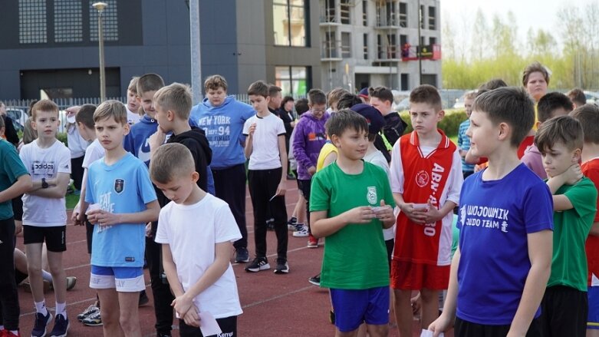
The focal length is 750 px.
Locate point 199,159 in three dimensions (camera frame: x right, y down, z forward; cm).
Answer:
(-75, -7, 566)

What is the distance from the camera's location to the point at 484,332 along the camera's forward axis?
356cm

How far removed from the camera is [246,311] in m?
7.58

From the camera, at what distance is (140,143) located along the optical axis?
671 centimetres

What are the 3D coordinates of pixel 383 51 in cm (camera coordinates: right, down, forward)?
(798, -1120, 7138)

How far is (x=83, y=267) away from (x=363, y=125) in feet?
19.6

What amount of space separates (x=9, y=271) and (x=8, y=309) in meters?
0.32

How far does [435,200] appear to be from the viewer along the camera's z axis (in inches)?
216

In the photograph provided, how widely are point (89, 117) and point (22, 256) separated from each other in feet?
6.06

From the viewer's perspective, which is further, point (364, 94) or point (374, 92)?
point (364, 94)

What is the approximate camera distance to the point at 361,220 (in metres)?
4.72

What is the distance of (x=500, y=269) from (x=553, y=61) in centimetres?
8067

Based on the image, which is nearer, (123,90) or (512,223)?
(512,223)

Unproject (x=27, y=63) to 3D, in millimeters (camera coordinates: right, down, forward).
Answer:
(-16176, -6243, 44438)

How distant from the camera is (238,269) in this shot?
938 centimetres

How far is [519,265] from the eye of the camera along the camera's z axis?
11.4 ft

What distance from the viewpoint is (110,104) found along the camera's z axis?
560 centimetres

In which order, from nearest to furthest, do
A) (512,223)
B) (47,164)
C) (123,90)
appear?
(512,223) < (47,164) < (123,90)

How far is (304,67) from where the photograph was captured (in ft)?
167

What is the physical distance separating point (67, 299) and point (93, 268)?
2927mm

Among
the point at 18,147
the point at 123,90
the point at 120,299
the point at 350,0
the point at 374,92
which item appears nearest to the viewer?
the point at 120,299

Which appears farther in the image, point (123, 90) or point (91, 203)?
point (123, 90)

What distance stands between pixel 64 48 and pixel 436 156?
1651 inches
